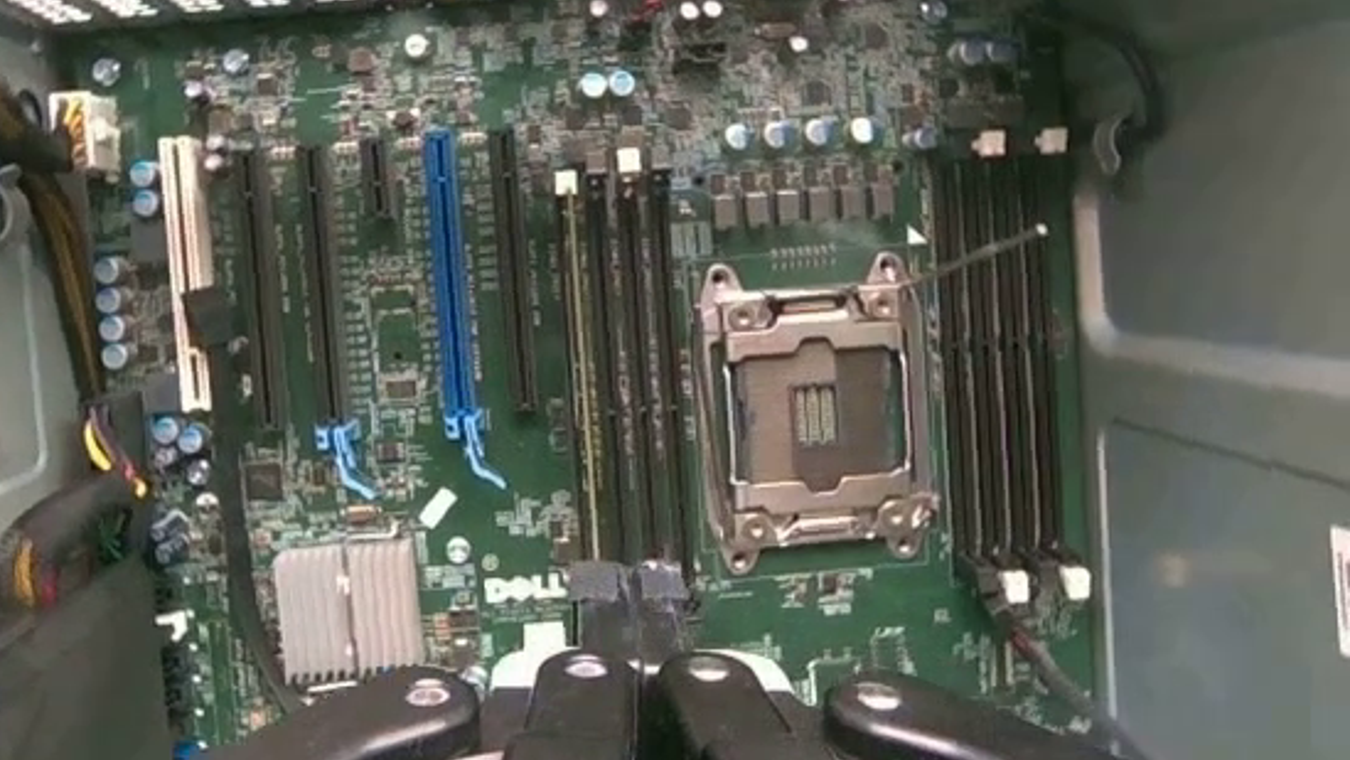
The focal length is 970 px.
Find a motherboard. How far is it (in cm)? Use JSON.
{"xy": [576, 259], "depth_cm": 29.5}
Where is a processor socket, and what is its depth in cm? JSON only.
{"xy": [812, 372], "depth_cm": 31.9}
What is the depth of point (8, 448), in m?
0.270
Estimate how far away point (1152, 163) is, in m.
0.288
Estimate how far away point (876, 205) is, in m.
0.314
